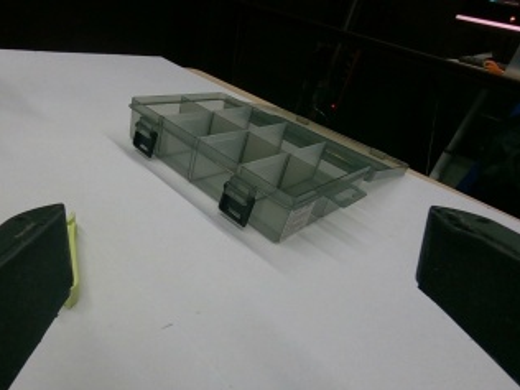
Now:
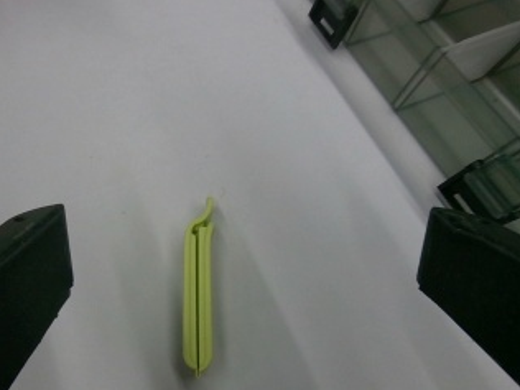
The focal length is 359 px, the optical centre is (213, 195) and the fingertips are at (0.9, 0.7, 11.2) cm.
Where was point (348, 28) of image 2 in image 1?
[154, 144]
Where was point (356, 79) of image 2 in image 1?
[167, 171]
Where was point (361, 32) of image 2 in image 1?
[165, 148]
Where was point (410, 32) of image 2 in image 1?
[198, 146]
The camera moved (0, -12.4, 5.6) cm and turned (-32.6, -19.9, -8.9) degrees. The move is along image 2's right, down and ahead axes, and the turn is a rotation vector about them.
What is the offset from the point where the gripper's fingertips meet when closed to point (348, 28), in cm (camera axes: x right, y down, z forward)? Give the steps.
In image 1: (154, 144)
Lens distortion: small
Without the rotation = (154, 144) rotated by (32.6, 19.9, 8.9) degrees = (316, -118)
Parallax in y = -118 - 28 = -146 px
Pixels from centre = -118 - 195 = -313 px
Depth = (focal length * move down - pixels from centre * move ahead) / parallax = (359 * (-12.4) - (-313) * 5.6) / (-146) = (-4451.6 - (-1752.8)) / (-146) = -2698.8 / (-146) = 18.5 cm
Right of the camera = (x - centre x) * depth / focal length = (348 - 213) * 18.5 / 359 = 7.0 cm
Down from the camera = (y - centre y) * depth / focal length = (28 - 195) * 18.5 / 359 = -8.6 cm
Offset = (right, down, depth) - fingertips = (7.0, -8.6, 18.5) - (0.9, 0.7, 11.2) = (6.1, -9.3, 7.3) cm
Would the fingertips close on that exact spot? no
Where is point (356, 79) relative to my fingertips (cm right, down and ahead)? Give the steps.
In image 1: (167, 171)
Lens distortion: small
Without the rotation = (167, 171) rotated by (32.6, 19.9, 8.9) degrees = (326, -73)
Parallax in y = -73 - 79 = -152 px
Pixels from centre = -73 - 195 = -268 px
Depth = (focal length * move down - pixels from centre * move ahead) / parallax = (359 * (-12.4) - (-268) * 5.6) / (-152) = (-4451.6 - (-1500.8)) / (-152) = -2950.8 / (-152) = 19.4 cm
Right of the camera = (x - centre x) * depth / focal length = (356 - 213) * 19.4 / 359 = 7.7 cm
Down from the camera = (y - centre y) * depth / focal length = (79 - 195) * 19.4 / 359 = -6.3 cm
Offset = (right, down, depth) - fingertips = (7.7, -6.3, 19.4) - (0.9, 0.7, 11.2) = (6.8, -7.0, 8.2) cm
Would the fingertips close on that exact spot? no
